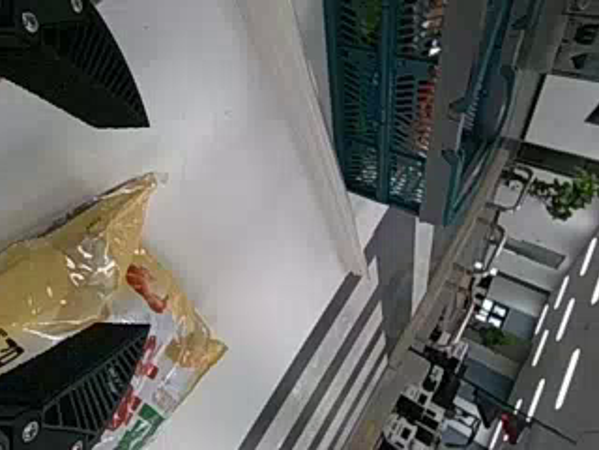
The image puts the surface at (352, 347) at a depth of 410cm.
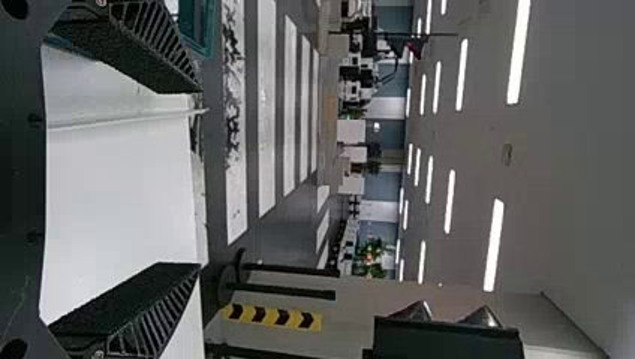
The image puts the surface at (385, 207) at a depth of 1197cm.
